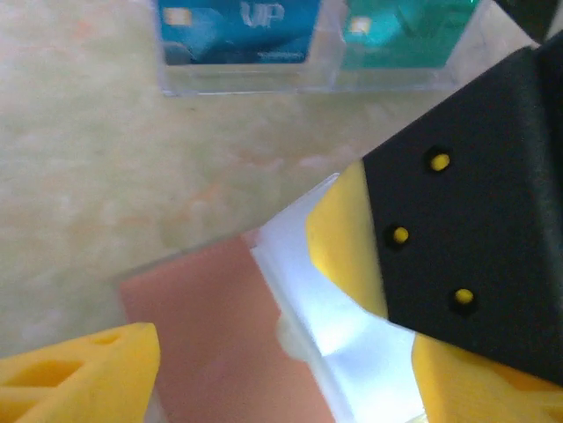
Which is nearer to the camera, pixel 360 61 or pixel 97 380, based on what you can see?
pixel 97 380

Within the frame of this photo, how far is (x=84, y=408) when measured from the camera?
2.41 inches

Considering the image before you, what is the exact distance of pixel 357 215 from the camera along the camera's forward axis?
77 millimetres

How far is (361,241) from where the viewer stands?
77 millimetres

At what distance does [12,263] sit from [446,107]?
0.559ft

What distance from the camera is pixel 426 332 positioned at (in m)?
0.069

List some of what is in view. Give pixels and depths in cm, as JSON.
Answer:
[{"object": "card holder", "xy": [207, 326], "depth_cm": 15.1}]

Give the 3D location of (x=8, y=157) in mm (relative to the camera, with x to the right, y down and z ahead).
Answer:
(-128, -25, 160)

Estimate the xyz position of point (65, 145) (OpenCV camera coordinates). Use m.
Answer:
(-0.106, -0.032, 0.168)

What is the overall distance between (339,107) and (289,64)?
0.133ft

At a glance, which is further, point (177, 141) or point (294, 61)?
point (294, 61)

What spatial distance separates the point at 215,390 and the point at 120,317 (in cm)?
5.0

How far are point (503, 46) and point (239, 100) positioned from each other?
0.221 meters

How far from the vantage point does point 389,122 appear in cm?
21.7

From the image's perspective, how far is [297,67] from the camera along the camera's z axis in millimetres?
215

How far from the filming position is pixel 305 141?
0.650 feet

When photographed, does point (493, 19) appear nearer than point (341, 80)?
No

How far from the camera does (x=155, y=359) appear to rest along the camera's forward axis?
92 millimetres
